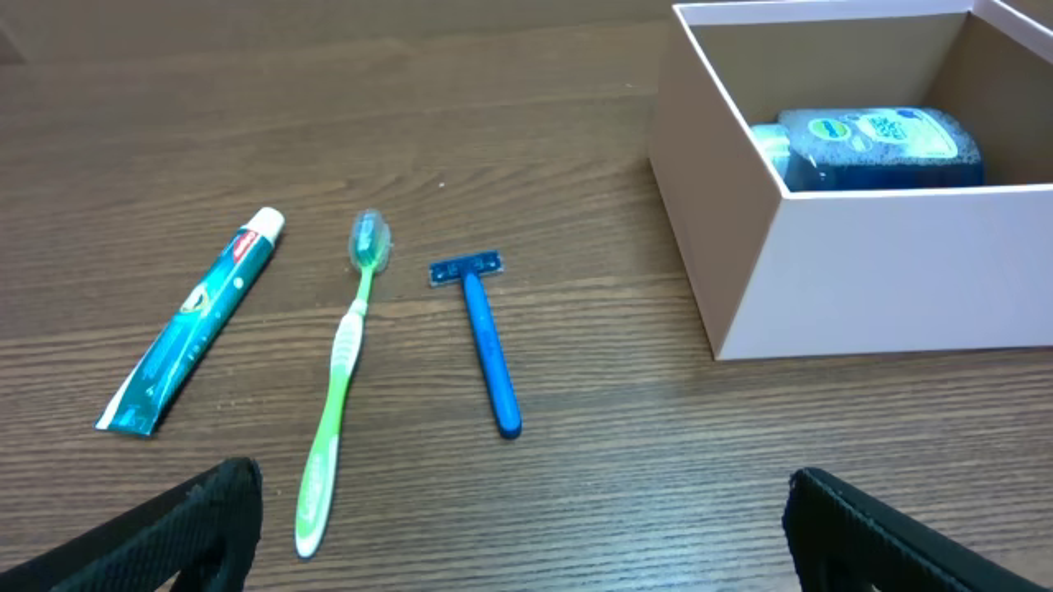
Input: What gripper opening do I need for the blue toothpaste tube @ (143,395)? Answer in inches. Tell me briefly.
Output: The blue toothpaste tube @ (143,395) is roughly 0.9 in across.
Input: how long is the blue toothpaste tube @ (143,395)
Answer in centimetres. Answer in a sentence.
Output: Taking its longest dimension, the blue toothpaste tube @ (143,395) measures about 14.6 cm.
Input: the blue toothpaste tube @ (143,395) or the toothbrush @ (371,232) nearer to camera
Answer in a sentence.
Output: From the camera's viewpoint, the closer of the blue toothpaste tube @ (143,395) and the toothbrush @ (371,232) is the blue toothpaste tube.
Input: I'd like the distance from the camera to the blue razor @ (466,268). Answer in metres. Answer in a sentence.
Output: The camera is separated from the blue razor @ (466,268) by 0.303 m.
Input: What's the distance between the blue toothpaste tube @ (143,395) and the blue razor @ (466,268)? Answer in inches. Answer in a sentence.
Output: Between the blue toothpaste tube @ (143,395) and the blue razor @ (466,268), the distance is 6.6 in.
